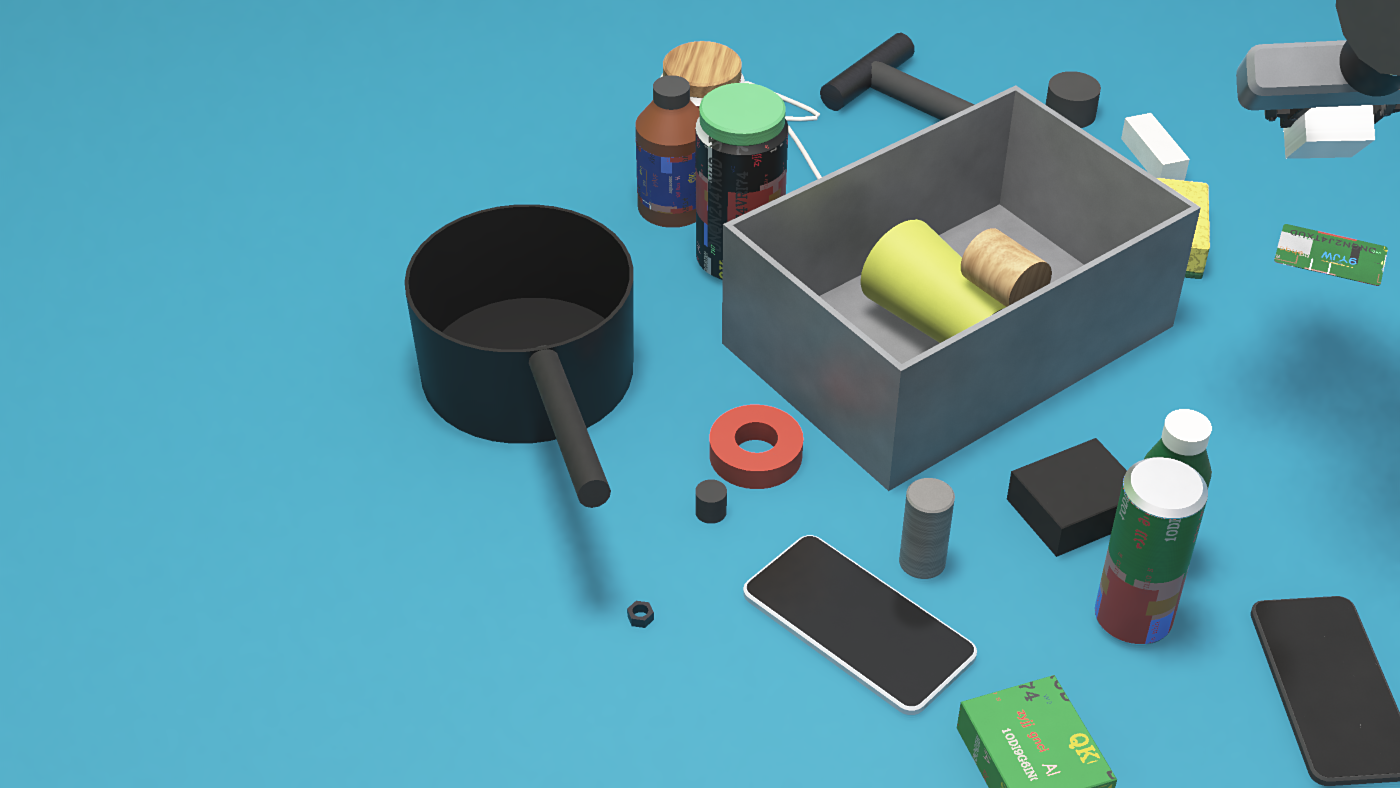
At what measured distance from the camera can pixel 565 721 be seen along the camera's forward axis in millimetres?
1224

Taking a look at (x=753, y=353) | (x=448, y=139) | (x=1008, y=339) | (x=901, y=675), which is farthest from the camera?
(x=448, y=139)

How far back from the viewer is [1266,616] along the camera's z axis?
127.7cm

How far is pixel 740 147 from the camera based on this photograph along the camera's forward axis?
1.443 m

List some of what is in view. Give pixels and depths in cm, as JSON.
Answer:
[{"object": "phone", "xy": [1331, 689], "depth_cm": 123.3}, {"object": "cylinder", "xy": [1003, 267], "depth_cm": 138.7}]

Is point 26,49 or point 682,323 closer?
point 682,323

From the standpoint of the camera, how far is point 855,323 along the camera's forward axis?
149.9 cm

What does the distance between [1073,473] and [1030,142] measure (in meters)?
0.330

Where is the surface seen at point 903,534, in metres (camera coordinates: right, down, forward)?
(0.140, 0.097, 1.297)

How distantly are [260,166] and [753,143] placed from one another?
47.7cm

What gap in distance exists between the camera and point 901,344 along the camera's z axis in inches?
58.33

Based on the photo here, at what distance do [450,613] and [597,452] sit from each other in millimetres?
181

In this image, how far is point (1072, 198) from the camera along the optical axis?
1.528m

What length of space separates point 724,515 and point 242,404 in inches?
15.14

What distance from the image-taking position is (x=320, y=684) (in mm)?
1245

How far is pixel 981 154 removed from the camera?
155.1 cm

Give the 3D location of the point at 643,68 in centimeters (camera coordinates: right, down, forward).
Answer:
(-5.3, -30.4, 176.2)

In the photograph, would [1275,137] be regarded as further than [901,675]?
Yes
